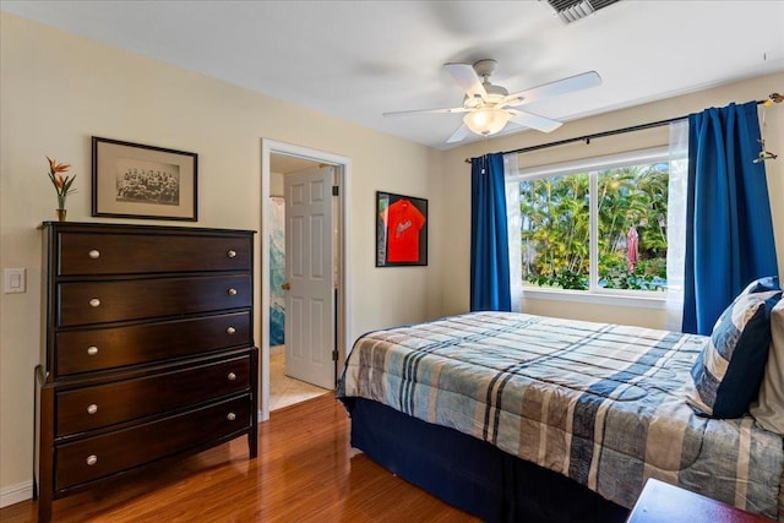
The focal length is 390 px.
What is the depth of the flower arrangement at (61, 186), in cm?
202.0
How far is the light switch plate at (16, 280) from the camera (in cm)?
198.1
